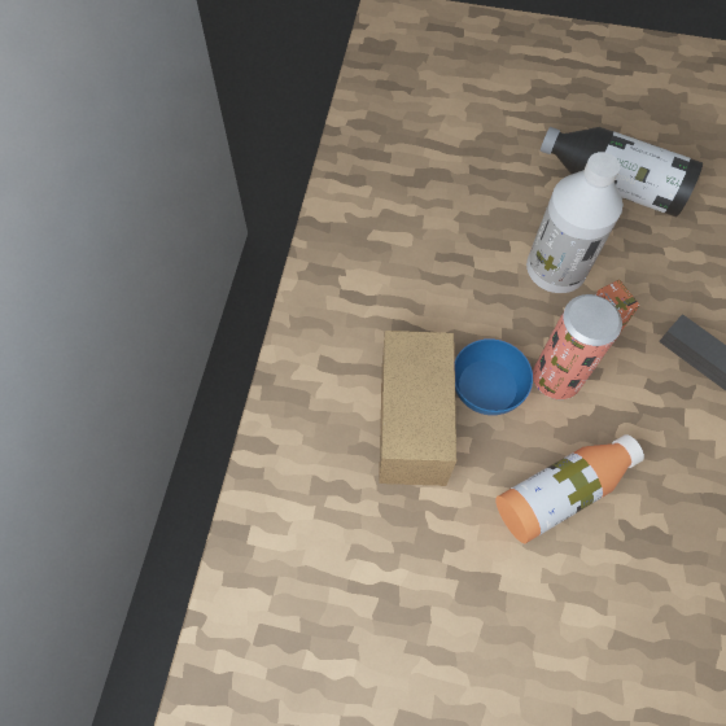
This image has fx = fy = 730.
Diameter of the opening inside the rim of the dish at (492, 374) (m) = 0.079 metres
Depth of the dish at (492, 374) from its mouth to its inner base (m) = 0.029 metres
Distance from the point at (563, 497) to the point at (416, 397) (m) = 0.163 metres
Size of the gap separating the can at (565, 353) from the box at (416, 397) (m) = 0.093 metres
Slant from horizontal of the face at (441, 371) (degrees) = 0 deg
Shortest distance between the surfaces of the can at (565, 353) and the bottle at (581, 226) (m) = 0.080 metres
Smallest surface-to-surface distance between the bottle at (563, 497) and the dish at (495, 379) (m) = 0.066 metres
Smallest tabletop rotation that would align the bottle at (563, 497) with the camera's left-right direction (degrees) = 29 deg
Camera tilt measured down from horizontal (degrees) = 65 deg
